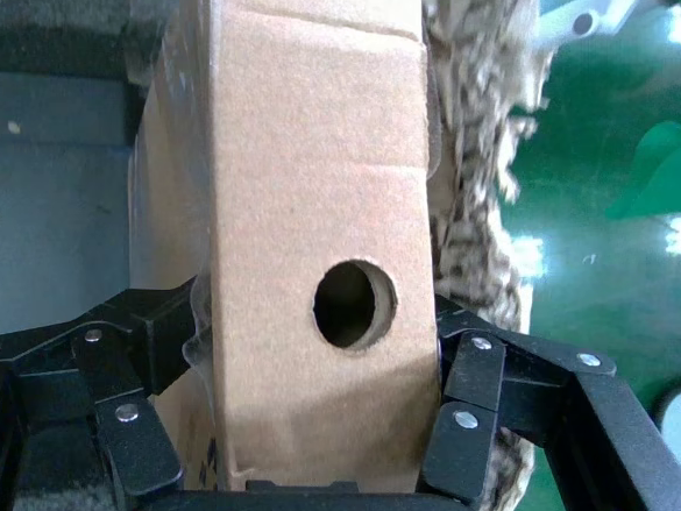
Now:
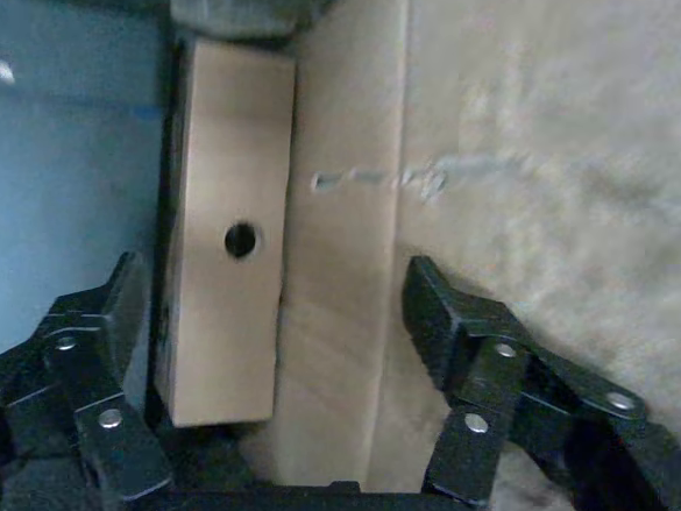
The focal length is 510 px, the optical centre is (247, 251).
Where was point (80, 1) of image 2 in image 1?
[66, 73]
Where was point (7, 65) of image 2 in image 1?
[15, 123]
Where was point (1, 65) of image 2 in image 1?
[11, 123]
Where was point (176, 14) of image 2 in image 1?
[131, 81]
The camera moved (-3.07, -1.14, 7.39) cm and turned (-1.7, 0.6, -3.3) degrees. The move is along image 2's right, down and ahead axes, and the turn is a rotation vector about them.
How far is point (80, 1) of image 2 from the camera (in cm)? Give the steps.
In image 1: (66, 73)
Lens distortion: small
Corrected for the turn = (66, 73) rotated by (1.7, -0.6, 3.3) degrees = (69, 45)
Parallax in y = 45 - 1 = 44 px
Pixels from centre = 45 - 251 = -206 px
Depth = (focal length * move down - pixels from centre * move ahead) / parallax = (510 * (-1.14) - (-206) * 7.39) / 44 = (-581.4 - (-1522.34)) / 44 = 940.94 / 44 = 21.4 cm
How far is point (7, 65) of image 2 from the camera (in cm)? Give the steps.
In image 1: (15, 123)
Lens distortion: small
Corrected for the turn = (15, 123) rotated by (1.7, -0.6, 3.3) degrees = (15, 93)
Parallax in y = 93 - 65 = 28 px
Pixels from centre = 93 - 251 = -158 px
Depth = (focal length * move down - pixels from centre * move ahead) / parallax = (510 * (-1.14) - (-158) * 7.39) / 28 = (-581.4 - (-1167.62)) / 28 = 586.22 / 28 = 20.9 cm
